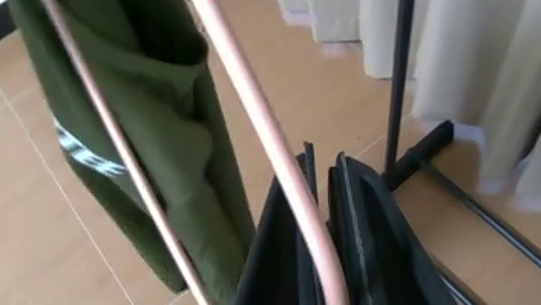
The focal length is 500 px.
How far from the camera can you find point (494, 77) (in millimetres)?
859

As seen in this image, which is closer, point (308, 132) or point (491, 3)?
point (491, 3)

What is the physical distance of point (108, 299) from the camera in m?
1.070

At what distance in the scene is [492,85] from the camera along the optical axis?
880 mm

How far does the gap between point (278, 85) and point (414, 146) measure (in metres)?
0.373

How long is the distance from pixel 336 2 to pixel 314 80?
0.213 metres

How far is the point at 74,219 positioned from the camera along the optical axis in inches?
46.78

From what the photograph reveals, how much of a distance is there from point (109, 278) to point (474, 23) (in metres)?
0.884

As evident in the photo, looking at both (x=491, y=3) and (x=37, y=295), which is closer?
(x=491, y=3)

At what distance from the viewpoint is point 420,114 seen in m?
1.099

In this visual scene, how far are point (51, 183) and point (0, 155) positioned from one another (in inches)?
7.72

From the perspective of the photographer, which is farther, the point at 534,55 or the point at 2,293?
the point at 2,293

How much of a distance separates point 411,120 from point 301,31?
0.380m

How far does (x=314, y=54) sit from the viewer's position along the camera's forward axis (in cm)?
126.4

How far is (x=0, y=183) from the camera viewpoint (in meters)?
1.291

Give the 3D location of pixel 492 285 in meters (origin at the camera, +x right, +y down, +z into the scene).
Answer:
(0.430, 0.257, 0.927)

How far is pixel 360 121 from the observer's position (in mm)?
1150

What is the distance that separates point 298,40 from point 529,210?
2.245 feet

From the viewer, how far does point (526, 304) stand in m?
0.897

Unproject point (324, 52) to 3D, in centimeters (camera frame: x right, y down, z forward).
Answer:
(13.5, -24.6, 125.8)

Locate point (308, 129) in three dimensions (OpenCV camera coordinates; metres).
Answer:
(0.092, -0.053, 1.179)
